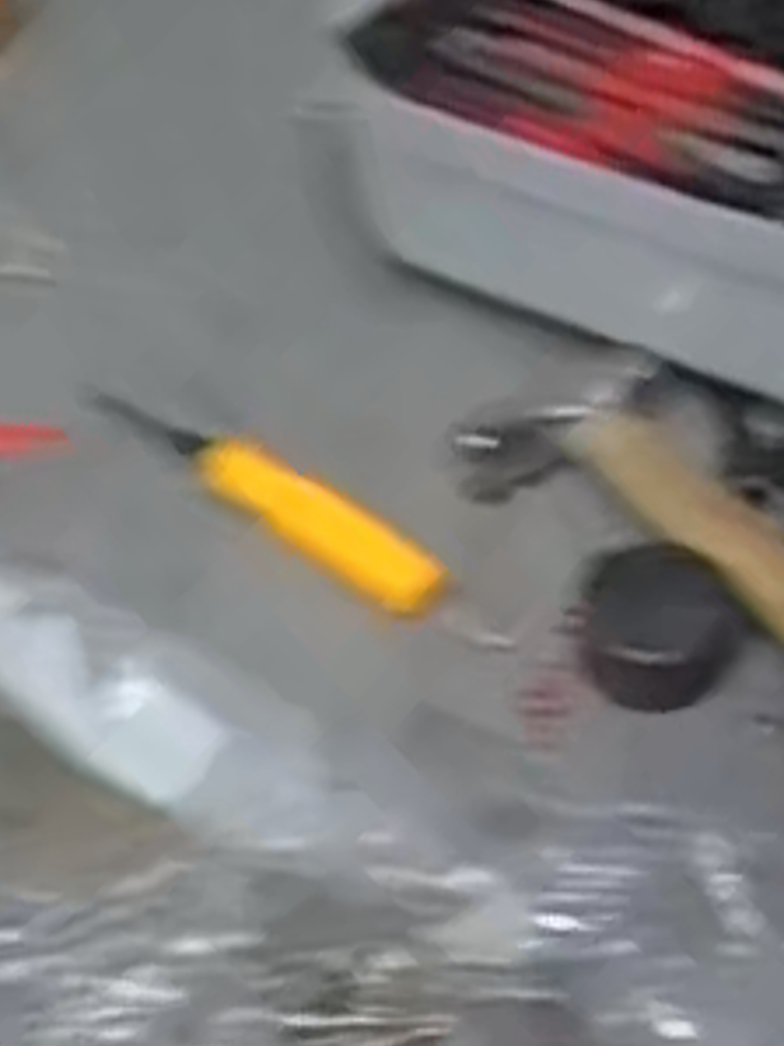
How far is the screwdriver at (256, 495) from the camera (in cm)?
51.4
